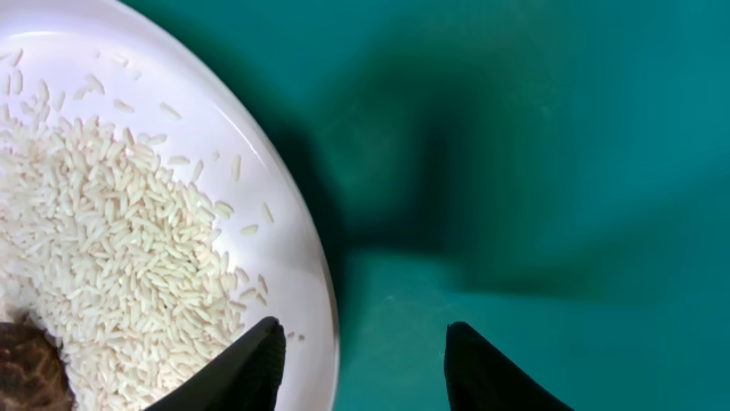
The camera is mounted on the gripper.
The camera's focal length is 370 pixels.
1. Depth reading at the surface at 646,271? (Unit: meters)
0.101 meters
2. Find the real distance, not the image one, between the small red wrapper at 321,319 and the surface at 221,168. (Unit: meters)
no small red wrapper in view
